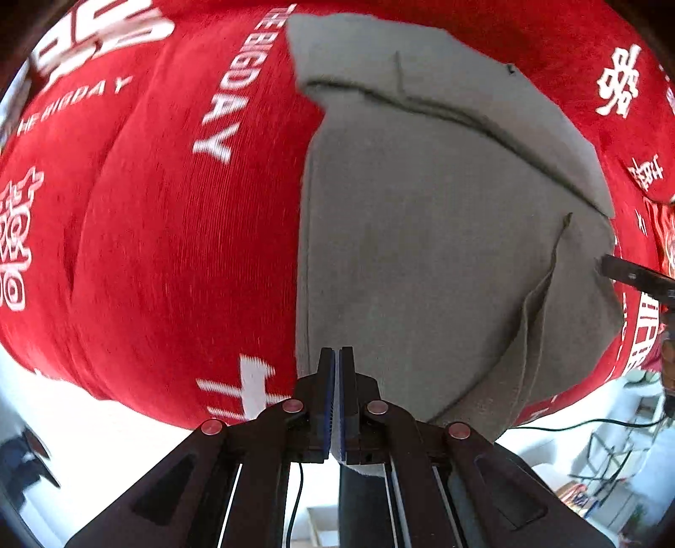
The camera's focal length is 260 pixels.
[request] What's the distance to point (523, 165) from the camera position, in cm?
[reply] approx. 18.9 centimetres
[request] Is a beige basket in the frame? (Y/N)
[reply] N
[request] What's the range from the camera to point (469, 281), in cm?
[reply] approx. 18.4 centimetres
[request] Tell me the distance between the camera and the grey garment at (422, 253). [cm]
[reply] approx. 18.4 centimetres
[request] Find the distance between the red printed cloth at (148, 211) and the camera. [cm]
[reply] approx. 20.5 centimetres
